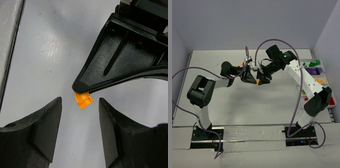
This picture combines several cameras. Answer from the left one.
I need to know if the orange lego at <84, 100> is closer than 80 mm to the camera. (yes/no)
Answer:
no
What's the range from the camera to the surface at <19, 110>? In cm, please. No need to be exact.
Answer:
It's about 38 cm away.
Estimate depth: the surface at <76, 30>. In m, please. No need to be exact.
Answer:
0.38 m, roughly.
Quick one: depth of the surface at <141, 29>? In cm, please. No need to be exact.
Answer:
Around 13 cm.
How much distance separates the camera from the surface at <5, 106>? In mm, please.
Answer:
374 mm from the camera.
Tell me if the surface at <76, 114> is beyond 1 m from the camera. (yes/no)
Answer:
no
